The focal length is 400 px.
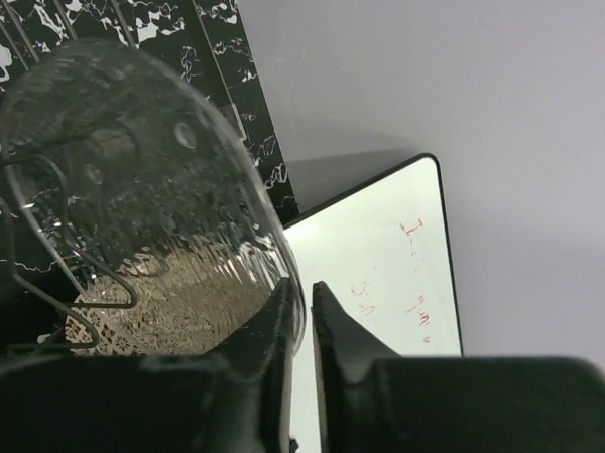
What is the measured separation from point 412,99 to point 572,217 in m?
0.238

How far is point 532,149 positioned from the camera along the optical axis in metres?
0.444

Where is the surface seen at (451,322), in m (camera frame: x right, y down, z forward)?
(0.215, 0.139, 0.563)

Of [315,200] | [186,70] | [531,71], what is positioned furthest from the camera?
[315,200]

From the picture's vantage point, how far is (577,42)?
385 mm

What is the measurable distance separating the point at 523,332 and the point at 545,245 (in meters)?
0.152

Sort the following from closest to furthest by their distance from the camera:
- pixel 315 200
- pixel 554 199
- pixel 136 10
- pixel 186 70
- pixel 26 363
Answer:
pixel 26 363 < pixel 136 10 < pixel 186 70 < pixel 554 199 < pixel 315 200

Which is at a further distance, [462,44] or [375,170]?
[375,170]

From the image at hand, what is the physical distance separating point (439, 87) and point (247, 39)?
0.240 meters

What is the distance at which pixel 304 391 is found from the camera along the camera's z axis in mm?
448

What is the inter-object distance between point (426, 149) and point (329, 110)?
0.131 m

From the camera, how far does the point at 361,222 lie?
43.2 cm

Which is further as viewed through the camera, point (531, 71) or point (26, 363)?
point (531, 71)

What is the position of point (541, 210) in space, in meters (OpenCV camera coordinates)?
(0.291, -0.019, 0.473)

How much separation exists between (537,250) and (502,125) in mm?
173

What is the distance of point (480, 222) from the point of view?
50.9 centimetres

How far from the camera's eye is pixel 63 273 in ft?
0.818

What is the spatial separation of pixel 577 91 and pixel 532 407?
0.483 meters

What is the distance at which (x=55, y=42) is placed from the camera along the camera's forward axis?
0.261 meters

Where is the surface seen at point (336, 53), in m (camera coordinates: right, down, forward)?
(0.040, -0.205, 0.470)

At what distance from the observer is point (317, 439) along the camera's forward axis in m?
0.474

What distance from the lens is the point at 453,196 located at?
0.505m

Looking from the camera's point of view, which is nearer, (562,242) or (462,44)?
(462,44)
